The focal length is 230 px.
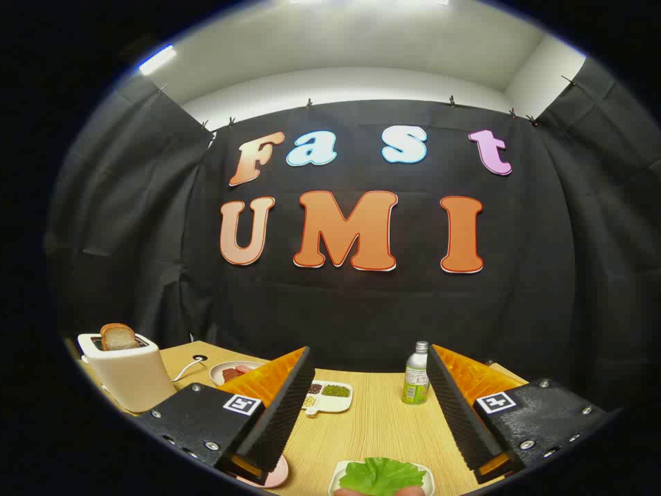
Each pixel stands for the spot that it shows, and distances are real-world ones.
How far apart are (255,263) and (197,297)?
469 mm

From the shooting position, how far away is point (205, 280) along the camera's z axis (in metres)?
1.050

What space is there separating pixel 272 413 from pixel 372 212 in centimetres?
82.0

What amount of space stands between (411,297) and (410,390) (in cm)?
40.5

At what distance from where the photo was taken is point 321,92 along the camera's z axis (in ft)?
4.036

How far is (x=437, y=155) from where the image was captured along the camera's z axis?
818mm

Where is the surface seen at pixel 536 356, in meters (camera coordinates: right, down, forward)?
(0.799, 0.507, 0.515)

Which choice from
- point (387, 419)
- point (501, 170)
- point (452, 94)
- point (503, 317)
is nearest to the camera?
point (387, 419)

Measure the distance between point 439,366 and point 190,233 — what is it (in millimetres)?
1330

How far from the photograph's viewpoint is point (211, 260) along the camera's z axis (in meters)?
1.057

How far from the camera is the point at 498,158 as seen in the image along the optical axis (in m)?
0.721

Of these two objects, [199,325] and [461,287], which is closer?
[461,287]

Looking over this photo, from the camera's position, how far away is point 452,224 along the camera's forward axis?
2.429 ft

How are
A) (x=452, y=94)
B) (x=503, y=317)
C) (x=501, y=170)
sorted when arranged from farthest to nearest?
(x=452, y=94), (x=501, y=170), (x=503, y=317)

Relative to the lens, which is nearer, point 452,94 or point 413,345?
point 413,345

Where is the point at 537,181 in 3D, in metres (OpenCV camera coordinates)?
(0.865, -0.356, 0.628)

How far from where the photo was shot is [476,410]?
0.164ft

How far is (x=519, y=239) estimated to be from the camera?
64.2 centimetres

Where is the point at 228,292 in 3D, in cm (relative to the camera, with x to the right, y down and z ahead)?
(-48.8, 22.9, 97.8)

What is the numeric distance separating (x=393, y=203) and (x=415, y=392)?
0.714 m

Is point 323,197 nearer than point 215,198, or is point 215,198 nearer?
point 323,197

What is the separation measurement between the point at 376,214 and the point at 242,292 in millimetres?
694

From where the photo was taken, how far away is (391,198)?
2.692ft
